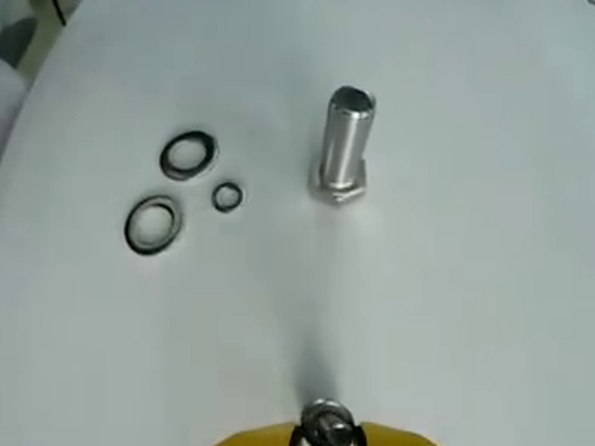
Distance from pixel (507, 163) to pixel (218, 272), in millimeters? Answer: about 196 mm
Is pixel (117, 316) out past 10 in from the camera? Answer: no
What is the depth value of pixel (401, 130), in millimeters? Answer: about 217 mm
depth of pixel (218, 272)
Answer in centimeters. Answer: about 17.4 cm
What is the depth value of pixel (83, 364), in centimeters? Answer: about 15.2 cm
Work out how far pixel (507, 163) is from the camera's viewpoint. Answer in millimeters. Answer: about 211 mm
